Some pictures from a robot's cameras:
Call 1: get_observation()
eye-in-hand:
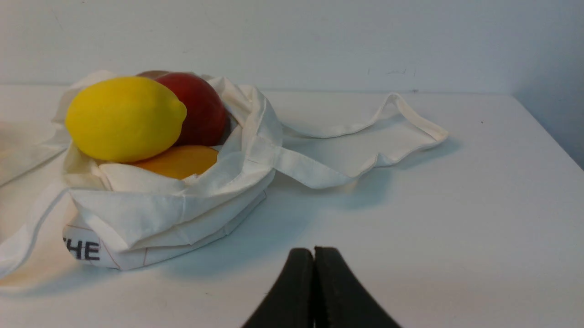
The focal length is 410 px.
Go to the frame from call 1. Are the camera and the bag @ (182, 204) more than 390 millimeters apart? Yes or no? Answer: No.
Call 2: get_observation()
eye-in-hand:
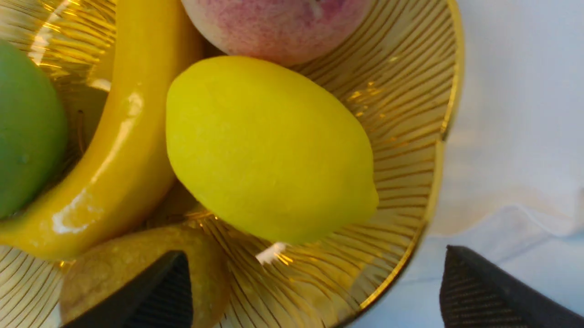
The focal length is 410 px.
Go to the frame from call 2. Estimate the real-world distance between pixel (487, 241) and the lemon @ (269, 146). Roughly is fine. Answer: A straight line from pixel (487, 241) to the lemon @ (269, 146) would be 124 millimeters long.
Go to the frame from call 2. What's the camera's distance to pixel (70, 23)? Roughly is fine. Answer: Measured from the camera, pixel (70, 23) is 198 millimeters away.
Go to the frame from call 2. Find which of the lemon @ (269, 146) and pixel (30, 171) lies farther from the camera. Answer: Comparing pixel (30, 171) and the lemon @ (269, 146), the more distant object is pixel (30, 171).
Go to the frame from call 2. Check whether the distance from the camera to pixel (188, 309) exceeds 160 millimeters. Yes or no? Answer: No.
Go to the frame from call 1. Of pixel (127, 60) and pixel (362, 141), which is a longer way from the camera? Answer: Given pixel (127, 60) and pixel (362, 141), the farther one from the lens is pixel (127, 60).
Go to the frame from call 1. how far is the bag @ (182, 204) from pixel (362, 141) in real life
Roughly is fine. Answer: Measured point to point, pixel (362, 141) and the bag @ (182, 204) are 289 millimeters apart.
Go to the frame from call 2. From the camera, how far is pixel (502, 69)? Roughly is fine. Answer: Judging by eye, pixel (502, 69) is 193 millimeters from the camera.
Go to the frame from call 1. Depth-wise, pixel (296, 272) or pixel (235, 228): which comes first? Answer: Depth-wise, of pixel (296, 272) and pixel (235, 228), the nearer is pixel (296, 272).
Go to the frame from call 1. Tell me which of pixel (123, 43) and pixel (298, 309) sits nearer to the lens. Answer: Out of pixel (123, 43) and pixel (298, 309), closest to the camera is pixel (298, 309).
